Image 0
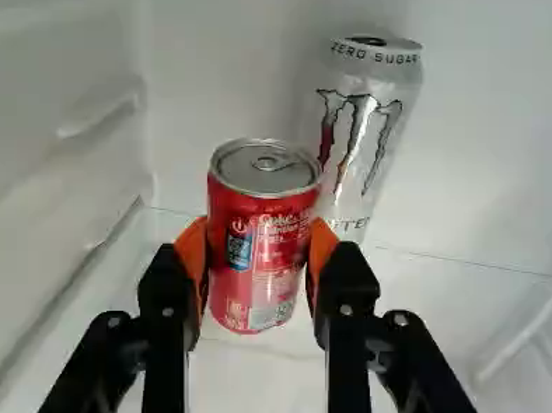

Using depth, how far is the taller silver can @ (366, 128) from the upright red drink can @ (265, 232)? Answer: 0.094 meters
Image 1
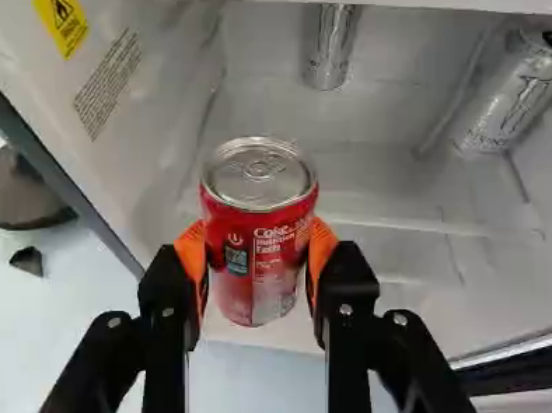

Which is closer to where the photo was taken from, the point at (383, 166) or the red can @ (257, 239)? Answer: the red can @ (257, 239)
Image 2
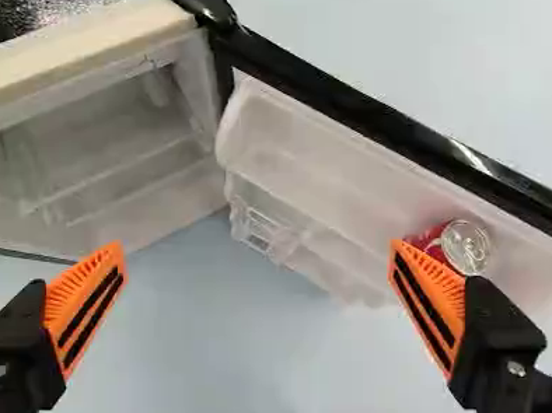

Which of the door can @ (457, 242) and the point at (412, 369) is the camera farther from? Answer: the point at (412, 369)
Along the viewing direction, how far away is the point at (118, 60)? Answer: 0.310 meters
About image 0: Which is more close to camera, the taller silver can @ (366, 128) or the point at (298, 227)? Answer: the point at (298, 227)
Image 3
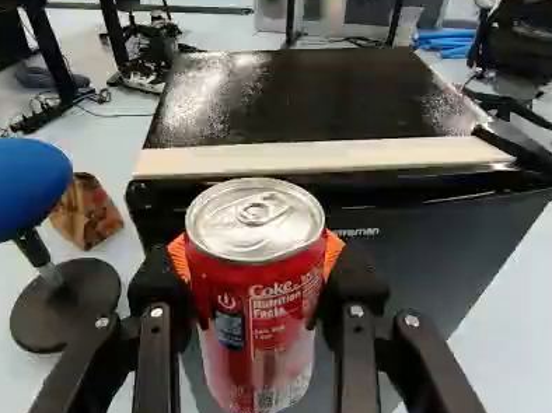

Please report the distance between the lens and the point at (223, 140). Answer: 0.403 meters
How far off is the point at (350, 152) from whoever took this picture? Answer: 0.394 meters
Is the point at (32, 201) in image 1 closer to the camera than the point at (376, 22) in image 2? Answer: yep
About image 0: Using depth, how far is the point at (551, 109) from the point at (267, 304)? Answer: 0.243 meters
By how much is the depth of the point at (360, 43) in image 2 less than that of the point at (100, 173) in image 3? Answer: 0.308 meters
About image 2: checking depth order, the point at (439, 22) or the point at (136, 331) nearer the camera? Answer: the point at (136, 331)
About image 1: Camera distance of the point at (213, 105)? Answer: 0.474 meters
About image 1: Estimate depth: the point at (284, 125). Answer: 0.599 meters
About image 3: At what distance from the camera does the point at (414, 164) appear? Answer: 0.383 meters
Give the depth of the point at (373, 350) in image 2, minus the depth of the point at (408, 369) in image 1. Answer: 0.916 meters
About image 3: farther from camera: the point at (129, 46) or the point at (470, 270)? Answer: the point at (129, 46)
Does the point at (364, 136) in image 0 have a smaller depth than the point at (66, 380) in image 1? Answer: nope
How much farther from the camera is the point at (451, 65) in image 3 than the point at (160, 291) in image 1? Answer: 2.543 meters
